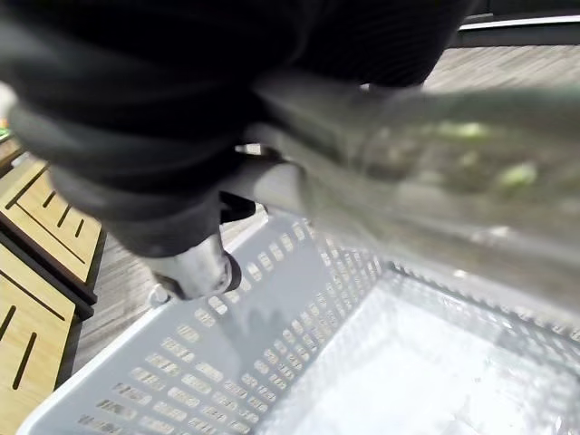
1. distance from camera to the surface at [204, 214]?
Looks like 69 millimetres.
2. Find the distance between the surface at [385, 217] and the camera.
Close to 58 millimetres.
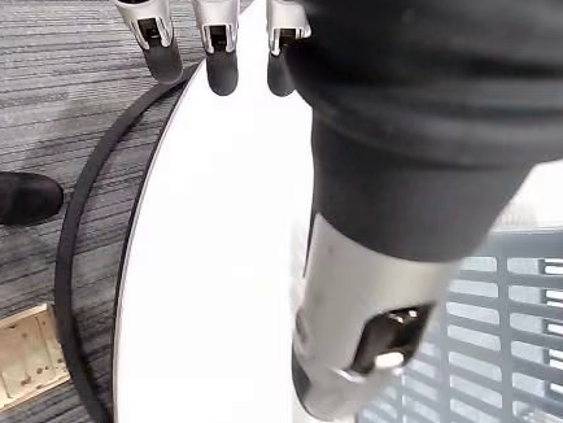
3. distance from camera to the surface at [105, 278]?
Looks like 590 millimetres.
4. Find the distance between the surface at [46, 175] and the camera.
Close to 530 millimetres.
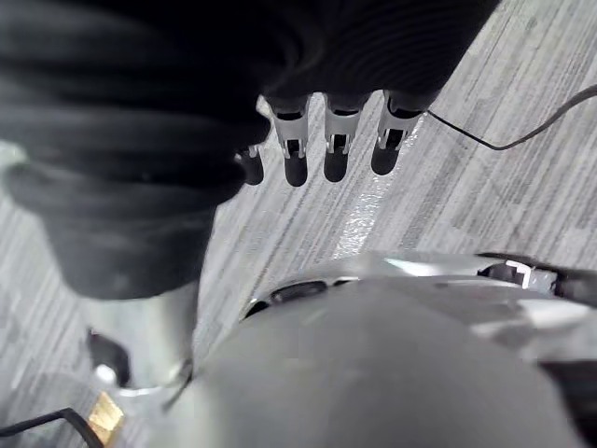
5. distance from camera to the surface at [517, 121]?
Looks like 759 millimetres.
6. Find the distance between the surface at [183, 207] and the camera.
Close to 61 millimetres.
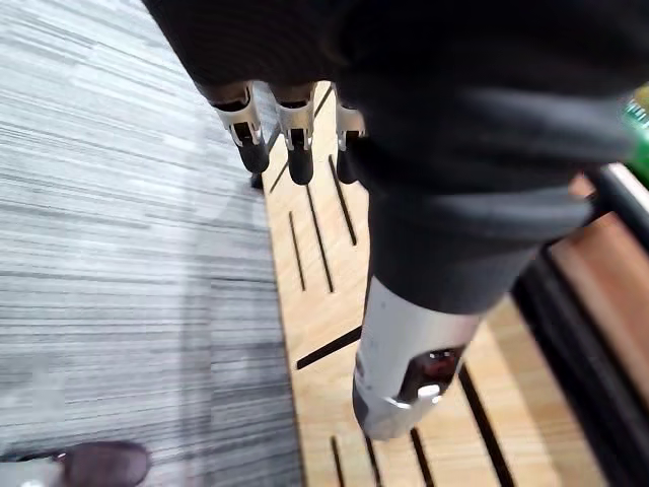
7. distance from camera to the surface at [100, 303]?
Looks like 128 millimetres.
8. Find the distance between the surface at [385, 408] and the camera.
Close to 73 millimetres.
